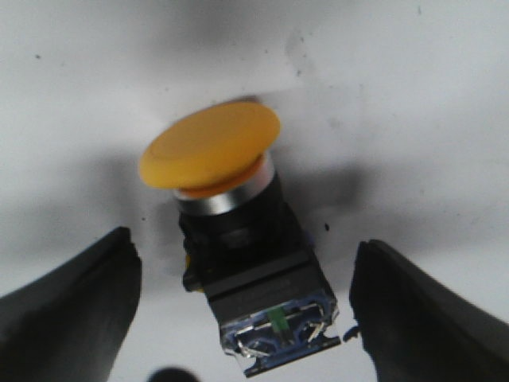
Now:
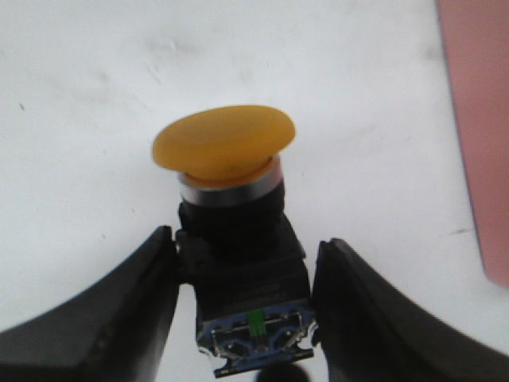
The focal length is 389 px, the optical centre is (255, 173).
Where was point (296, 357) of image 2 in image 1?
on the gripper
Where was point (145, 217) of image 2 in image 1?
[65, 72]
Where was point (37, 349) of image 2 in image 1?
on the gripper
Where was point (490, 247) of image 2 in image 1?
out of view
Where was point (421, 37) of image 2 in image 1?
out of view
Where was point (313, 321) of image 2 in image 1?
moved
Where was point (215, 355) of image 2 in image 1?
moved
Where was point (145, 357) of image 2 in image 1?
on the gripper
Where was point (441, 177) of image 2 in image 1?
out of view
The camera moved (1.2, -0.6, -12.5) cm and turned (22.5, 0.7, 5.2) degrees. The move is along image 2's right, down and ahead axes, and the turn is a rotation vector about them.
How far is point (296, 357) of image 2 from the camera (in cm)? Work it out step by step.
In image 1: it moves with the camera, so can't triangulate
Estimated depth ≈ 11.8 cm
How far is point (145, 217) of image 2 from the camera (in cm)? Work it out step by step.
In image 1: (65, 72)
Lens distortion: small
Corrected for the turn = (65, 72) rotated by (-22.5, -0.7, -5.2) degrees = (61, 245)
Shift in x = 61 − 145 = -84 px
Pixels from centre = 61 − 255 = -194 px
Depth = (focal length × move right − pixels from centre × move ahead) ÷ shift = (389 × 1.2 − (-194) × (-12.5)) ÷ (-84) = (466.8 − 2425) ÷ (-84) = -1958.2 ÷ (-84) = 23.3 cm
